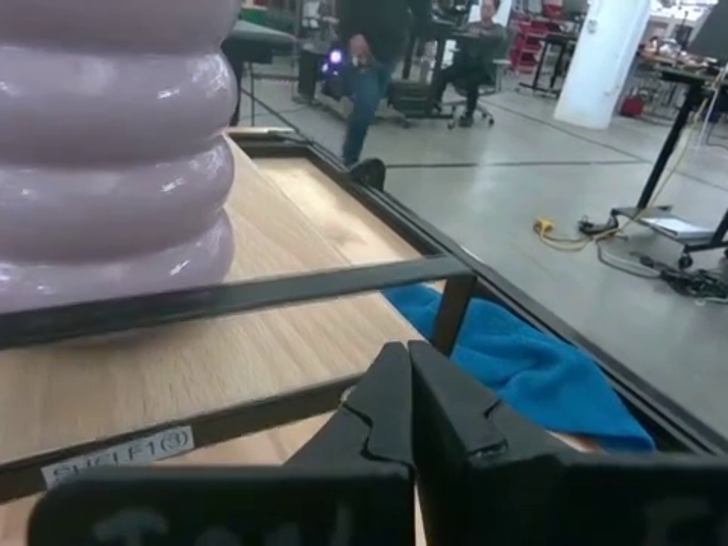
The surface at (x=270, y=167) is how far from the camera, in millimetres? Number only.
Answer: 755
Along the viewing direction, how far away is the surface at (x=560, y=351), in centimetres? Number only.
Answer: 39.3
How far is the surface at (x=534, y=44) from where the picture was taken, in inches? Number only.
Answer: 230.4
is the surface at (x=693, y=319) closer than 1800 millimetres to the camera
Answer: no
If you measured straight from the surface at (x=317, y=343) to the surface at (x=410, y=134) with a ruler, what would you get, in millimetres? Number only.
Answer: 4802
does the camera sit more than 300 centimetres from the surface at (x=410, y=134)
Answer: yes
